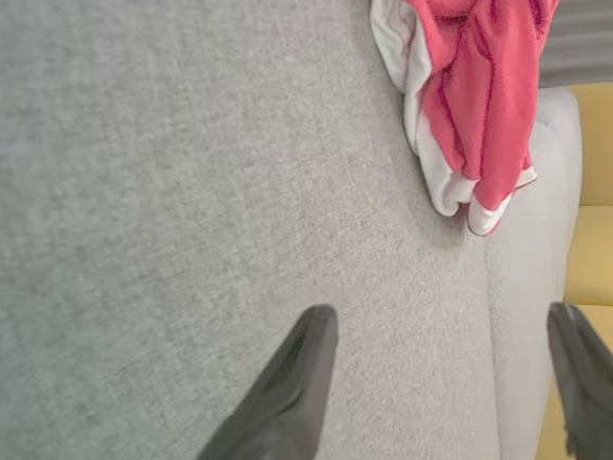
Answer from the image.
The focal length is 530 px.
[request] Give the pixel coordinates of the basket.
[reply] Basket not found
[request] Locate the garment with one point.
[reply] (469,34)
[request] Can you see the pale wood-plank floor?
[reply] Nope
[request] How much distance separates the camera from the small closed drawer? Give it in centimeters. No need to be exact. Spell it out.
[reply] Not in frame
